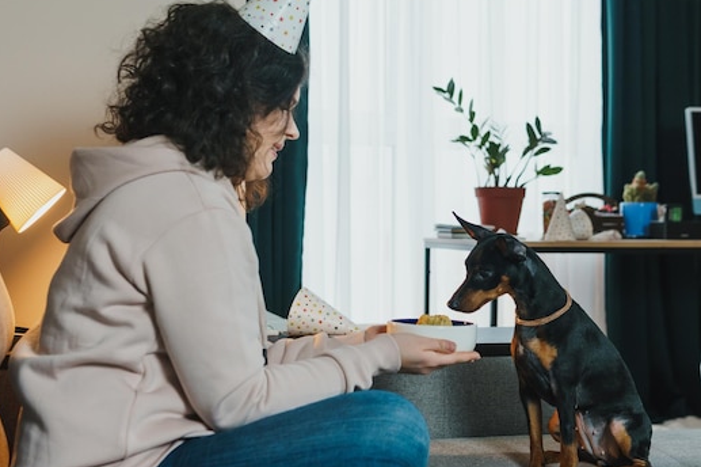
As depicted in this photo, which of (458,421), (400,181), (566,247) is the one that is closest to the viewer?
(458,421)

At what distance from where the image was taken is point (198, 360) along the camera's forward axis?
3.77 ft

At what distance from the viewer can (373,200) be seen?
390cm

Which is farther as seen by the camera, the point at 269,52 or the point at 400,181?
the point at 400,181

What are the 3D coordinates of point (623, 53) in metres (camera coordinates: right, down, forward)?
(1.15, -0.76, 4.13)

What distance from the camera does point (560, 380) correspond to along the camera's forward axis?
1.56 meters

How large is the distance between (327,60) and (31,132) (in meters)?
1.98

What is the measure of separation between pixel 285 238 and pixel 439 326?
91.7 inches

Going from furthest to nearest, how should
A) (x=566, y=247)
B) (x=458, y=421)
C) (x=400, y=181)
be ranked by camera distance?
(x=400, y=181), (x=566, y=247), (x=458, y=421)

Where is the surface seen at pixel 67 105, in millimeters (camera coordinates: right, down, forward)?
(-583, -264, 2033)

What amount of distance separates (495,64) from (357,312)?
117 centimetres

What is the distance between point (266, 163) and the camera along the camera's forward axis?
1408mm

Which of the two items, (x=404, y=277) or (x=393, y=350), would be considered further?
(x=404, y=277)

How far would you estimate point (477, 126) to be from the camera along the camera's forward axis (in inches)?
152

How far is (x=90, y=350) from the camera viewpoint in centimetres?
118

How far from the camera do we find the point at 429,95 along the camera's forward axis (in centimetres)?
394

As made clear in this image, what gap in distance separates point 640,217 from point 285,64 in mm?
2578

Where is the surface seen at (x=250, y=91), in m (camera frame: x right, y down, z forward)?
(-0.14, -0.19, 1.33)

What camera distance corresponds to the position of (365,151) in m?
3.91

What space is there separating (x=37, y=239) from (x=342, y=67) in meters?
2.00

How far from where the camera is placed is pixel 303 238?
12.4ft

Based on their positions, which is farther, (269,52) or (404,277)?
(404,277)

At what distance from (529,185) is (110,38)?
7.73 ft
